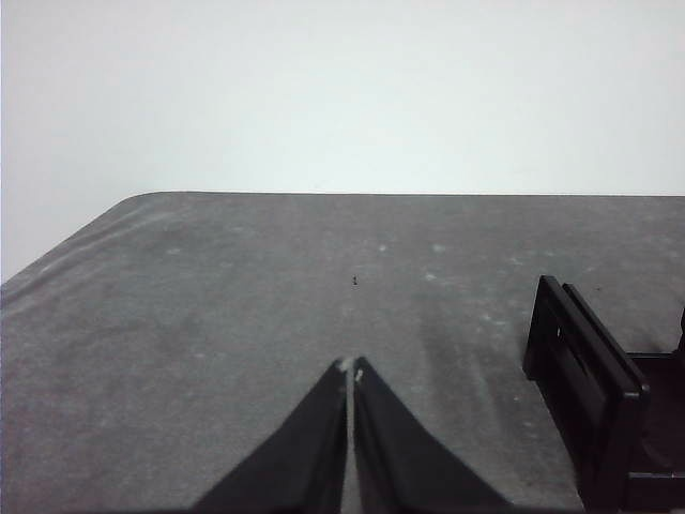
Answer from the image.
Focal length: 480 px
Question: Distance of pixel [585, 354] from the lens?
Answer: 26.3 cm

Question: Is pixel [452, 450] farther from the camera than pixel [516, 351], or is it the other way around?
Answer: pixel [516, 351]

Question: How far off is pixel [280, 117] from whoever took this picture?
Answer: 70.7 cm

